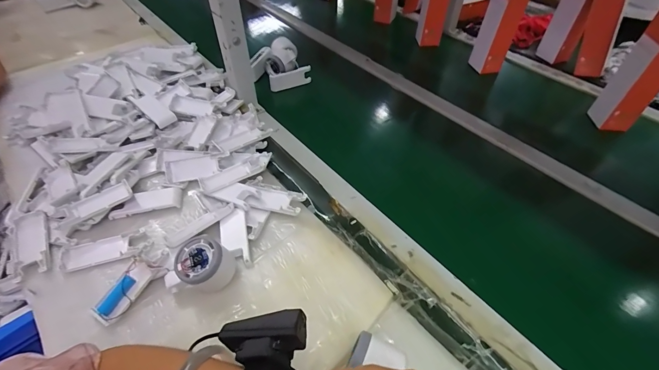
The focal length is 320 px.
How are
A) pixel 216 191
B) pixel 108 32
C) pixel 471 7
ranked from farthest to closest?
pixel 471 7
pixel 108 32
pixel 216 191

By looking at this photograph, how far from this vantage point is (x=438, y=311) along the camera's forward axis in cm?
41.7

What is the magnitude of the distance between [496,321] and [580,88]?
0.70m

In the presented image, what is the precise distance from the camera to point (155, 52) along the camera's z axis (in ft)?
2.59

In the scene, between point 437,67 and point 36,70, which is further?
point 437,67

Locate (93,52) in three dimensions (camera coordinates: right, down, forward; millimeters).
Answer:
(-613, -346, 845)

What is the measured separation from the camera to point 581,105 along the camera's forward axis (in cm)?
86.3

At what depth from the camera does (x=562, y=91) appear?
0.87 metres

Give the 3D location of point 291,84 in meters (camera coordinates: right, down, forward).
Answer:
(-0.089, -0.238, 0.768)

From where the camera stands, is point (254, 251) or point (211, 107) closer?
point (254, 251)

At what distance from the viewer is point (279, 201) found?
0.51m

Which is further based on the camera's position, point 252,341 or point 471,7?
point 471,7

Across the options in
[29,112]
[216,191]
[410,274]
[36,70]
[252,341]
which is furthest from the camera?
[36,70]

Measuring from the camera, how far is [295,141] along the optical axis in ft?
2.16

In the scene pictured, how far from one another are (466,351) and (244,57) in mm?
609

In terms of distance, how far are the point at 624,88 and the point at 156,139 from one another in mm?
881

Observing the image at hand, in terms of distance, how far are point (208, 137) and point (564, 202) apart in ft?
2.73

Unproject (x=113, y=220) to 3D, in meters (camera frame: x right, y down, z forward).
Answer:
(-0.326, 0.053, 0.491)

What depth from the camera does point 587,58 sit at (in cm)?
78.7

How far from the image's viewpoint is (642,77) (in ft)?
1.98

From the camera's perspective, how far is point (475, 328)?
40.1 centimetres

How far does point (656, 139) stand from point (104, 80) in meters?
1.27

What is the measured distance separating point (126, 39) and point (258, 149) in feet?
2.04
